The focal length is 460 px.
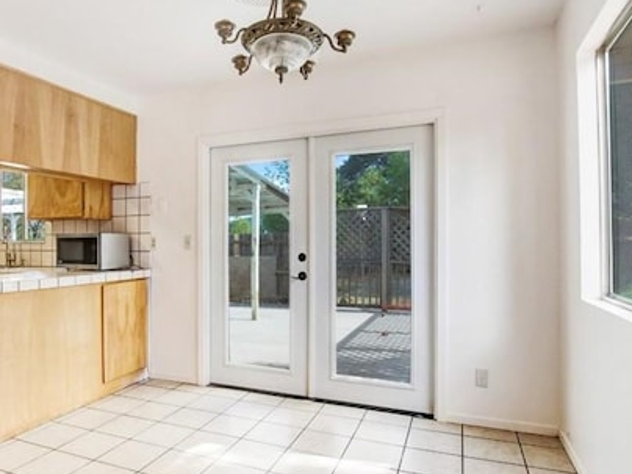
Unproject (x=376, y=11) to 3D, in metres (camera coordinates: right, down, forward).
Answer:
(0.30, -1.19, 2.53)

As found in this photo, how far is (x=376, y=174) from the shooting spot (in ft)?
10.3

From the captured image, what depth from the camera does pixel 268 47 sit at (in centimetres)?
165

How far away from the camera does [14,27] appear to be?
238cm

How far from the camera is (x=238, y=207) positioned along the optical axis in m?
3.45

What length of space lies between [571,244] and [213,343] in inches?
95.2

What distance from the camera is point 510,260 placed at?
9.35 ft

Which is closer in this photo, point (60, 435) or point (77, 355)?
point (60, 435)

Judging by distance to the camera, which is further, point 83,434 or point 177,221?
point 177,221

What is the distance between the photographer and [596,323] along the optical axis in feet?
6.81

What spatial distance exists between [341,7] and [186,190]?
5.78 feet

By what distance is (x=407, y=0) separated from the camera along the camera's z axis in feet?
8.02

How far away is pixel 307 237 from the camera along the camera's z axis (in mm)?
3228

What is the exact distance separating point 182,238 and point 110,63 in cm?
136

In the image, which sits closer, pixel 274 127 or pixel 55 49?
pixel 55 49

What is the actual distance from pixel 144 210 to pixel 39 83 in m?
1.21

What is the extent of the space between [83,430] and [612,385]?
2.59 metres

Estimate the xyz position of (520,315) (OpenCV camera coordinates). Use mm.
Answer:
(1152, 456, 2835)

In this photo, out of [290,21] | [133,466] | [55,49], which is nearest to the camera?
[290,21]

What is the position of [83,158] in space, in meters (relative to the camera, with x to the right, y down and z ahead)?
(-1.69, -0.57, 3.12)

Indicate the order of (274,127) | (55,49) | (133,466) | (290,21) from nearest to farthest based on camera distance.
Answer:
(290,21) → (133,466) → (55,49) → (274,127)

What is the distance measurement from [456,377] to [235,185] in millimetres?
2010

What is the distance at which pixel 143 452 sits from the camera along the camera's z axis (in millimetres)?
2260
